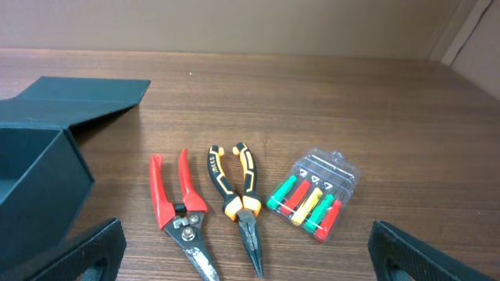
Which side of the image would the lid near column 61, row 101 move toward on its way to the screwdriver case near column 308, row 200, the left or the right? Answer: right
Using the lid near column 61, row 101 as the baseline, is the screwdriver case near column 308, row 200 farther from the camera or closer to it? Answer: closer
With the gripper fingers opening to 6 in, is the screwdriver case near column 308, row 200 too wide to fit between them? Reply YES or NO. Answer: NO.
In the image, does the lid near column 61, row 101 appear up or down from the screwdriver case near column 308, row 200? Answer: up
